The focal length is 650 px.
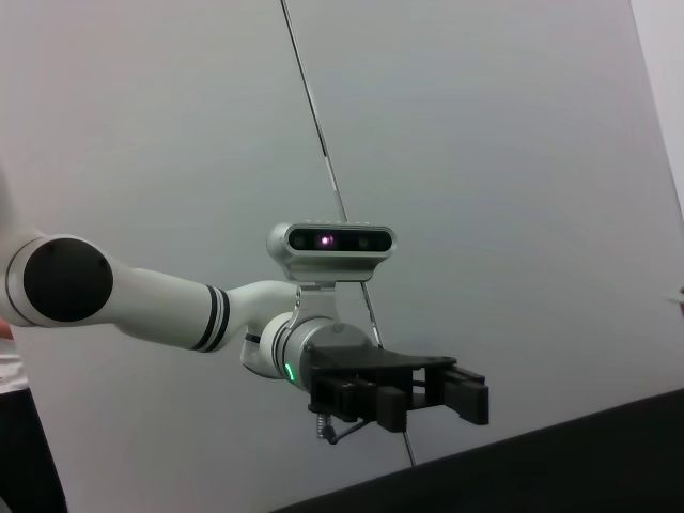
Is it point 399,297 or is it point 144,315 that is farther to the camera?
point 399,297

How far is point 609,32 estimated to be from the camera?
2.647 ft

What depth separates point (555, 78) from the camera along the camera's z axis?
0.801 meters

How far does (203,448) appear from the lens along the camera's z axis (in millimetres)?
771

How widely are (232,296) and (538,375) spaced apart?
1.428 ft

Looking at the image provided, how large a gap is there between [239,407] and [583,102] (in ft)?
1.840

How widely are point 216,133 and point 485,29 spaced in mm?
346

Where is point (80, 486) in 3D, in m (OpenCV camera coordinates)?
(-0.311, 0.265, 0.757)

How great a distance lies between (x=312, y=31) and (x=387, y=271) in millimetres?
297

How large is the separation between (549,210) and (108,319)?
54.7cm

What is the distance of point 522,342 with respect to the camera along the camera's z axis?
0.808m

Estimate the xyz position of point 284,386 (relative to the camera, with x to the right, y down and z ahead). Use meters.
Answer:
(-0.078, 0.154, 0.780)

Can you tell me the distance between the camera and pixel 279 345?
1.710 feet

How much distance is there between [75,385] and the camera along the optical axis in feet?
2.467

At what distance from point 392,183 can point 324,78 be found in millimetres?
147

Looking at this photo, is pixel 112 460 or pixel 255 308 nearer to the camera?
pixel 255 308

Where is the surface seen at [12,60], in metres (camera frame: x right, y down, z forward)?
(-0.373, -0.220, 0.724)

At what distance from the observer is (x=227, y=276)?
75.7 centimetres

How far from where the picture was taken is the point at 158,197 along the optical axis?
0.744m

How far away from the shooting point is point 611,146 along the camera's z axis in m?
0.813

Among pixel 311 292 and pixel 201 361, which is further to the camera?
pixel 201 361
